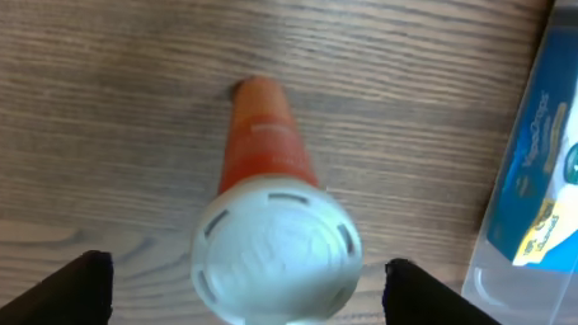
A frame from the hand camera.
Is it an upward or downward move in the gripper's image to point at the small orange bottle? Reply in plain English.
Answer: Shift up.
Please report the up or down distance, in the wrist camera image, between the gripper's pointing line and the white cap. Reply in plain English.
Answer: Target offset 0.6 inches up.
